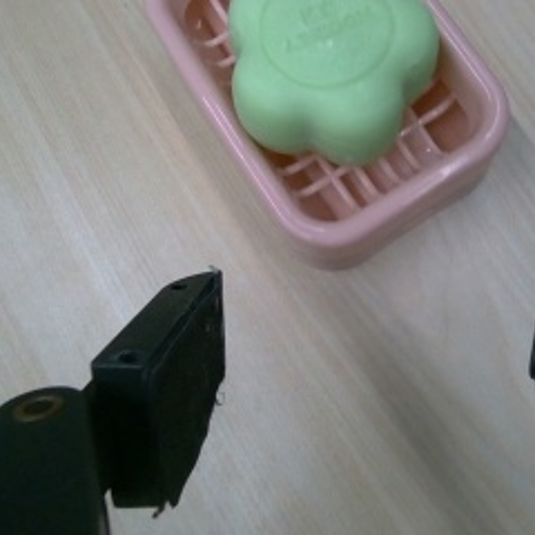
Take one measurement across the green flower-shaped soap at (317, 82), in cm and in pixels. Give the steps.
Actual span ~ 5.9 cm
Edges: (232, 82), (429, 82)
Span in the image = 429 - 232 = 197 px
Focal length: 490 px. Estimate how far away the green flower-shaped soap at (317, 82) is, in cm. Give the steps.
Depth = focal length * actual span / span in the image = 490 * 5.9 / 197 = 14.7 cm
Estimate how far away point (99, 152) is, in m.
0.19
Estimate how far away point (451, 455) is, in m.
0.17
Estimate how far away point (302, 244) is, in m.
0.15
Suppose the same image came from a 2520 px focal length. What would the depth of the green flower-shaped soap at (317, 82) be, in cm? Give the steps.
Depth = focal length * actual span / span in the image = 2520 * 5.9 / 197 = 75.5 cm
